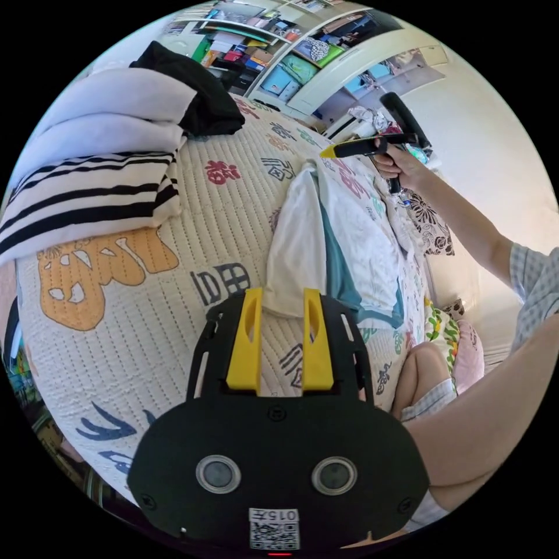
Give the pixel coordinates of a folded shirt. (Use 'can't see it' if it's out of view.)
(303, 244)

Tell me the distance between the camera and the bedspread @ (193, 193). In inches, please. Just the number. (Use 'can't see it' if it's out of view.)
6.1

